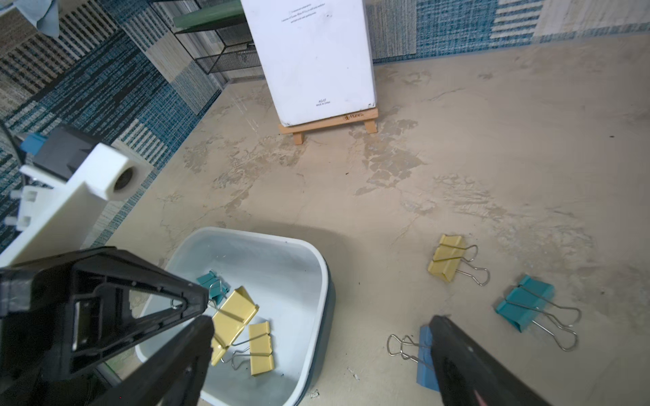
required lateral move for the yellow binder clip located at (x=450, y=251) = right
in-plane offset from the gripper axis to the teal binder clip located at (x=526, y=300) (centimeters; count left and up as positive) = (-20.9, -10.1)
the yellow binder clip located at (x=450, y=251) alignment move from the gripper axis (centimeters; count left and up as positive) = (-15.6, -8.7)
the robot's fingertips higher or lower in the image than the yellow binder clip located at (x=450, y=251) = lower
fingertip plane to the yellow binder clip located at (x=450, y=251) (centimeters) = 16.2
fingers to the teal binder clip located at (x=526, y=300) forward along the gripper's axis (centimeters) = 10.5
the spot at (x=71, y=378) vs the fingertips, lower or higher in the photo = lower
